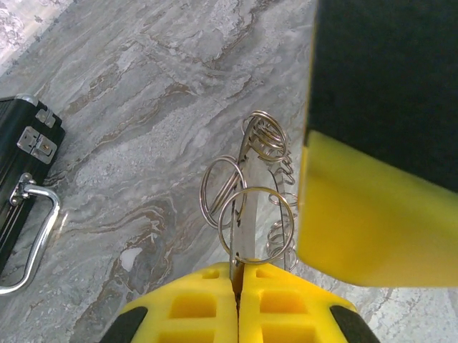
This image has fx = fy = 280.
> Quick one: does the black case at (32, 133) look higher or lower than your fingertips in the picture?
In the picture, the black case at (32, 133) appears higher than the fingertips.
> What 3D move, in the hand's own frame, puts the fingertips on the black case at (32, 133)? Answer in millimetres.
You'd move 219 mm left, 20 mm down and 217 mm forward.
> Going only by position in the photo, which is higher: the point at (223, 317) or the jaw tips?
The jaw tips are higher in the photo.
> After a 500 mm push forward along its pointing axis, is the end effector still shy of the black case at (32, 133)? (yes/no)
No.
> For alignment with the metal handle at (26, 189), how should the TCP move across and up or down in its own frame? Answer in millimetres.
You'd move 213 mm left and 65 mm down.
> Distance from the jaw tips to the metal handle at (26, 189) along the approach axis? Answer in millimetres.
Estimated 175 mm.
